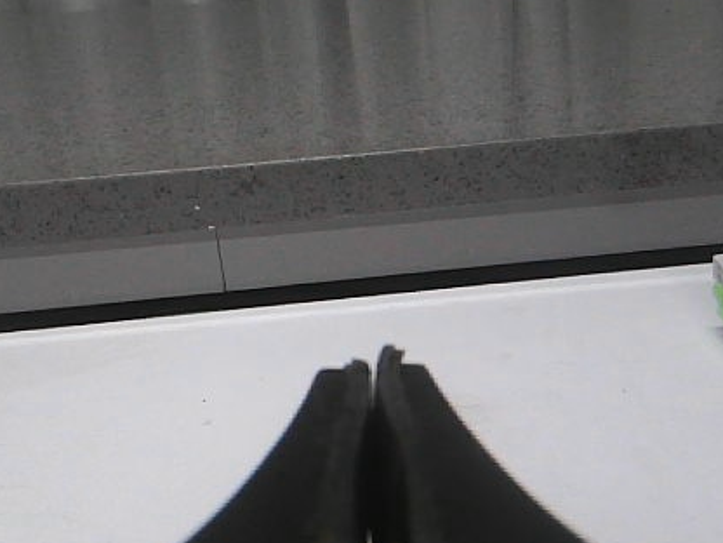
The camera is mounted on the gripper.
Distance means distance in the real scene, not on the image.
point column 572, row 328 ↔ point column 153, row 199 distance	25.7 centimetres
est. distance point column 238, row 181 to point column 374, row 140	8.8 centimetres
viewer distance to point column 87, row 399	46.9 centimetres
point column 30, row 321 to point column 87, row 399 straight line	11.1 centimetres
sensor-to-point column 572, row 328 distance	49.5 centimetres
